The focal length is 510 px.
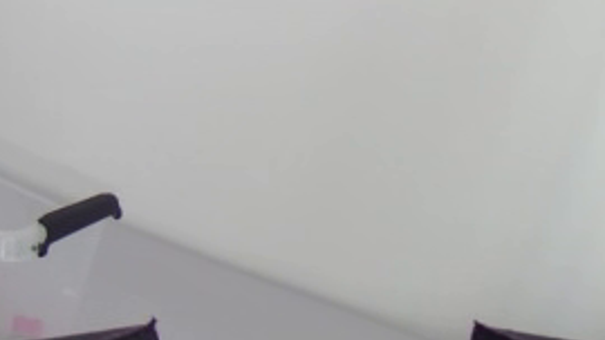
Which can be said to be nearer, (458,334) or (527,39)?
(527,39)

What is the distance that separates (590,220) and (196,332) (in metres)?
0.664

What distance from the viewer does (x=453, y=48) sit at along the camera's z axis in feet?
2.468

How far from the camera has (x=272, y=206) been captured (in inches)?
31.82

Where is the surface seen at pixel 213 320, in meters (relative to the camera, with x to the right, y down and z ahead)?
(-0.114, 0.191, 0.622)

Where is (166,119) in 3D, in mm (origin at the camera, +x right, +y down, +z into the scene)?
(-217, -83, 798)

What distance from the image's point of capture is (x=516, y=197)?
0.780 m

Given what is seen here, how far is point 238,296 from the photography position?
71.5cm

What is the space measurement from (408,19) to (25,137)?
2.238 ft

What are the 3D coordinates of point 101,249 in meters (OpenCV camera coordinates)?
(-0.295, 0.113, 0.702)

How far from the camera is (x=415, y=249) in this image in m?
0.804

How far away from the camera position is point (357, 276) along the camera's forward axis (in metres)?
0.817

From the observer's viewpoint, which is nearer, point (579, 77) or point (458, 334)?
point (579, 77)

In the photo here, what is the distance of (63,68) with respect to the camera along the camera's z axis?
797 millimetres

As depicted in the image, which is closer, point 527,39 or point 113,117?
point 527,39

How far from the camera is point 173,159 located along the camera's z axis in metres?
0.808

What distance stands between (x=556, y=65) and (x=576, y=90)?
0.054 m

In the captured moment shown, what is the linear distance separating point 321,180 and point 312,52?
199 mm

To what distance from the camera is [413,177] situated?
78.7cm

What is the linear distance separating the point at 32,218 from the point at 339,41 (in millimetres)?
510

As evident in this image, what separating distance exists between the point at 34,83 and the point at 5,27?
0.129 meters
